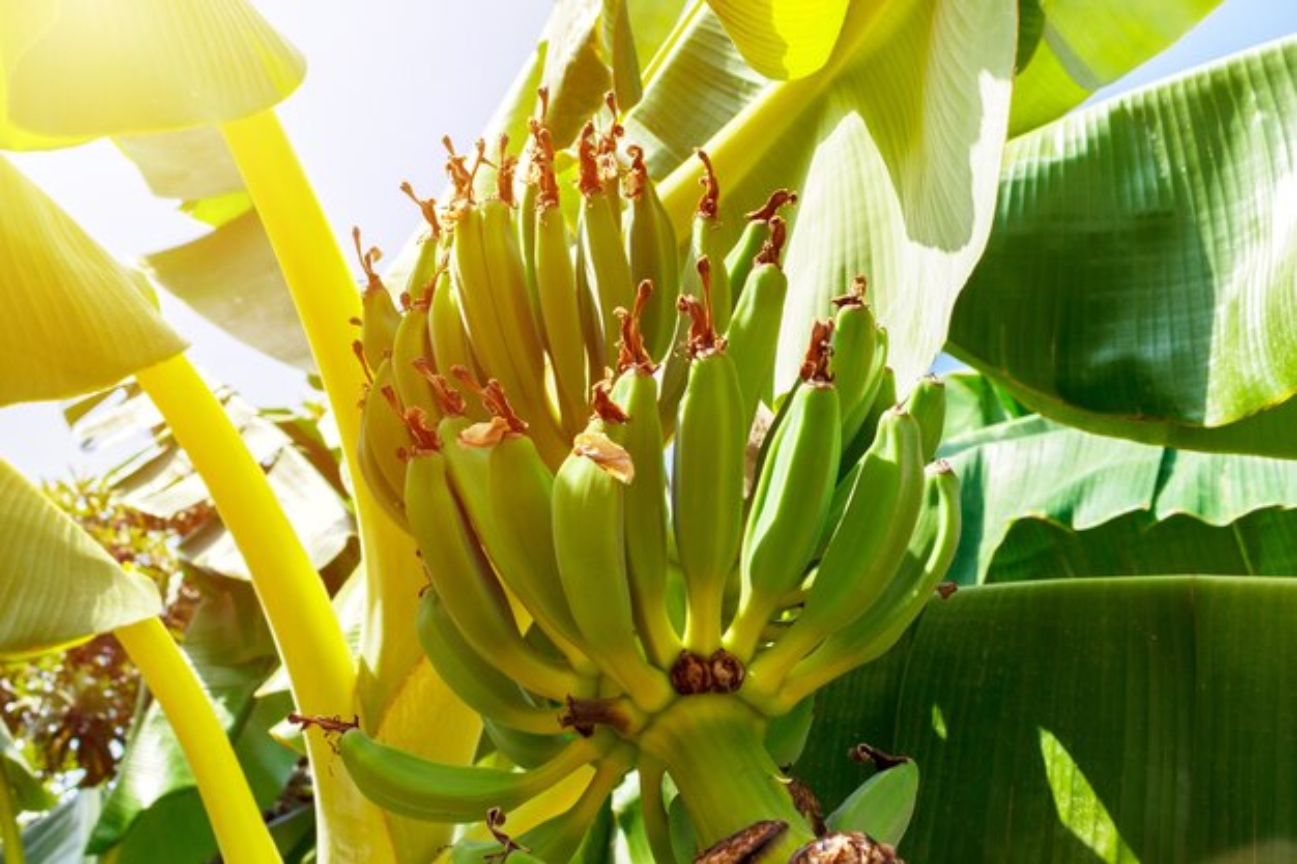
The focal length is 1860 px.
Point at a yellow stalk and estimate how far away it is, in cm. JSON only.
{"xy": [340, 380], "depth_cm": 99.6}
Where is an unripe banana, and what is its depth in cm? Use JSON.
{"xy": [709, 475], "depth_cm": 77.4}
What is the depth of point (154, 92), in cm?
85.4
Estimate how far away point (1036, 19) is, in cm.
110.2
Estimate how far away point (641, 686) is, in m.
0.76
